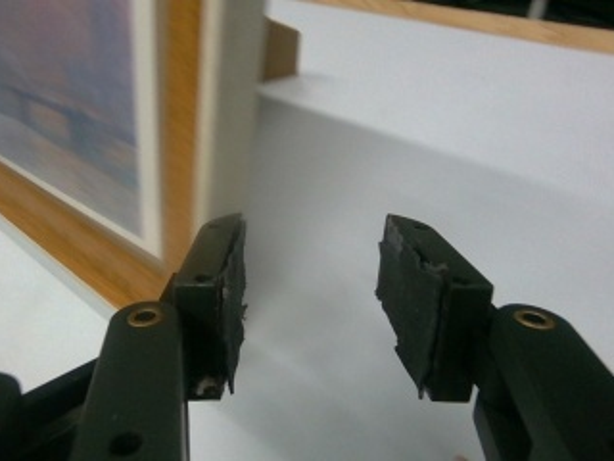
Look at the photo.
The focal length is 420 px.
Give the 3D distance separating the spot at (x=146, y=179) and the spot at (x=229, y=52). I'd say 62 millimeters.
Guess how far the spot at (x=229, y=52) is from the lens. The depth is 117 millimeters.
Range to the spot at (x=156, y=127)? Roughly 142 millimeters.
Tell me: the spot at (x=448, y=102) or the spot at (x=480, y=344), which is nearer the camera? The spot at (x=480, y=344) is the nearer one.
What's the depth to the spot at (x=165, y=83)? About 132 millimeters from the camera.
What's the depth of the spot at (x=146, y=179) in this frame? I'd say 154 millimeters.
How far does the camera sit from the spot at (x=10, y=20)? It's 175 millimeters away.
